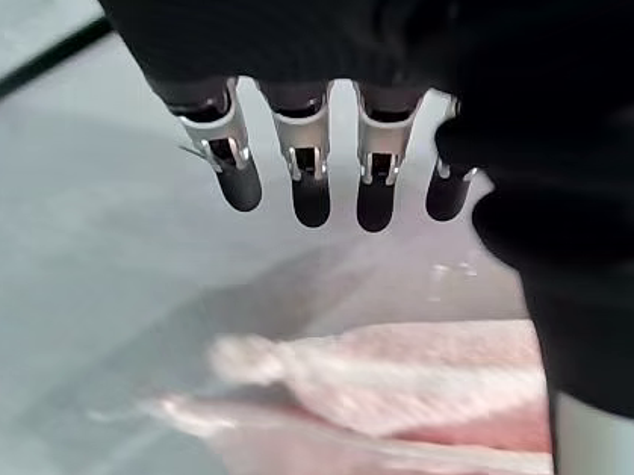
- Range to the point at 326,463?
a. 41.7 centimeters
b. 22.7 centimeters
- b
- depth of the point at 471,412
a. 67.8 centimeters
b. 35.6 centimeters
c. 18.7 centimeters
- c
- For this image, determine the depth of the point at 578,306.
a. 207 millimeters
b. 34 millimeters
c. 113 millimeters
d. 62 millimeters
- d
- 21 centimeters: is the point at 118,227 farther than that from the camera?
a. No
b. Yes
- b
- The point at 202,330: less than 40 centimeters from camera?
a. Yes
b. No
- a
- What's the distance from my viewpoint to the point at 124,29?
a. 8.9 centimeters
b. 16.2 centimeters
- a
